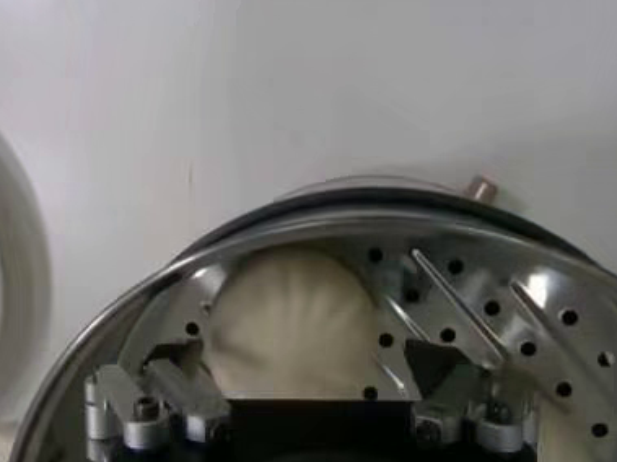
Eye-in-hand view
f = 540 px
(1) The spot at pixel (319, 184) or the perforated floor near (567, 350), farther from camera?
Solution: spot at pixel (319, 184)
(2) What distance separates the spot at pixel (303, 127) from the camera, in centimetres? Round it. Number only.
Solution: 38
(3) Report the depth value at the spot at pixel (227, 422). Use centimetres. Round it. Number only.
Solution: 15
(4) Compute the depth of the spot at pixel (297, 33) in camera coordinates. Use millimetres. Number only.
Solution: 373
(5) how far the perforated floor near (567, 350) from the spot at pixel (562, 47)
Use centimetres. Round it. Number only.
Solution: 22
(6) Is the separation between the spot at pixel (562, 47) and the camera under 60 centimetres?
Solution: Yes.
